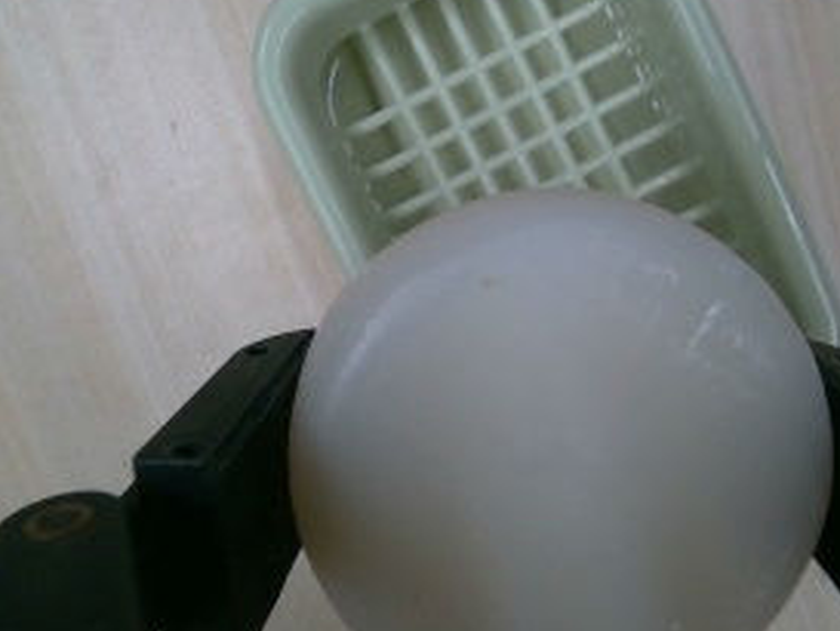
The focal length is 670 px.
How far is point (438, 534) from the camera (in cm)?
7.4
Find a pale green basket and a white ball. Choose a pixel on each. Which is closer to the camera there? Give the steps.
Pale green basket: at (300, 72), depth ≈ 12.9 cm
White ball: at (561, 441), depth ≈ 7.2 cm
Comparison: 7.2 < 12.9
Closer: white ball
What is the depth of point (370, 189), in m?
0.143
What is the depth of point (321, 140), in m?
0.131
